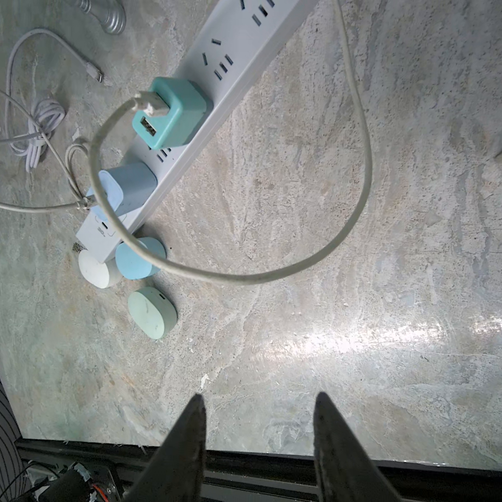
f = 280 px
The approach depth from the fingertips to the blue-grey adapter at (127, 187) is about 18.0 cm.
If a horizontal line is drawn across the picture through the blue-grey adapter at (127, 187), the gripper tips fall below it.
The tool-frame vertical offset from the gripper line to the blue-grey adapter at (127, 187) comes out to 2.2 cm up.
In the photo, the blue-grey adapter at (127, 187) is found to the left of the gripper.
